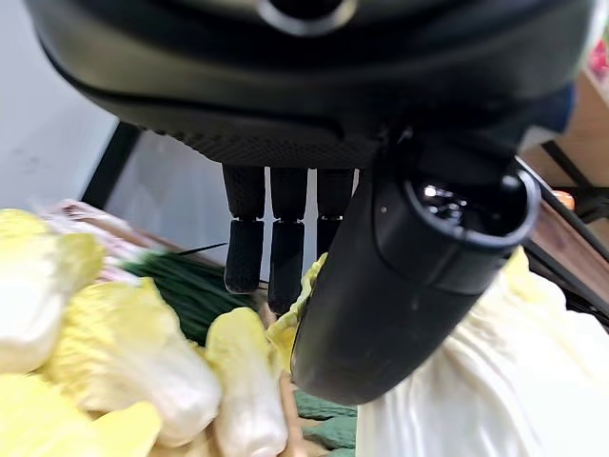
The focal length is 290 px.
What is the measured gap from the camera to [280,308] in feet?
0.466

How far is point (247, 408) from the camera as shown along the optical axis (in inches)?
11.57

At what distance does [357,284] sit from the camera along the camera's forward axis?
62 mm

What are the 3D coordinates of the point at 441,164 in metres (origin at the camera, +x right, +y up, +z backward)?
(0.023, 0.014, -0.053)

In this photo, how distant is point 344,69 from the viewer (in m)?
0.044

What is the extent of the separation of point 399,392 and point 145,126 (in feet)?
0.309

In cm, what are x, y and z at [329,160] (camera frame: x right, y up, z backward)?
(0.4, 2.4, -8.6)

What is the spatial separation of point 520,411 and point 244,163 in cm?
10.7

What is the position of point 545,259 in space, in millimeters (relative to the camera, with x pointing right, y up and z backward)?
(400, -34, -506)

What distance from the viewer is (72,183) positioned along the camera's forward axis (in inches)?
22.61

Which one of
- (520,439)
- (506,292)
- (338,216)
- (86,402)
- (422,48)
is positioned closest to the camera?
(422,48)

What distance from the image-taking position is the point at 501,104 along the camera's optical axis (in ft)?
0.160

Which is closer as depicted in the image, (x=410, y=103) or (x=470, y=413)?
(x=410, y=103)

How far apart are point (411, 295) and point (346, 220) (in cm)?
2.1

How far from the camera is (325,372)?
81 mm

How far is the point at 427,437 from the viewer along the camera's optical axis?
0.264ft

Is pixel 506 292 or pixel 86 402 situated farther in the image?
pixel 86 402

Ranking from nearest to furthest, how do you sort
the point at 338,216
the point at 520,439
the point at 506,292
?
the point at 520,439
the point at 506,292
the point at 338,216

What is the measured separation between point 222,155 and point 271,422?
0.949 ft

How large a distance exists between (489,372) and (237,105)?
94 millimetres

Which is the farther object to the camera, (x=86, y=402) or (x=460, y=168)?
(x=86, y=402)

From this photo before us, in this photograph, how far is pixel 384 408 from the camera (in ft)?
0.278

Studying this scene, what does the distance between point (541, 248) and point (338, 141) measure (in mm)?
569
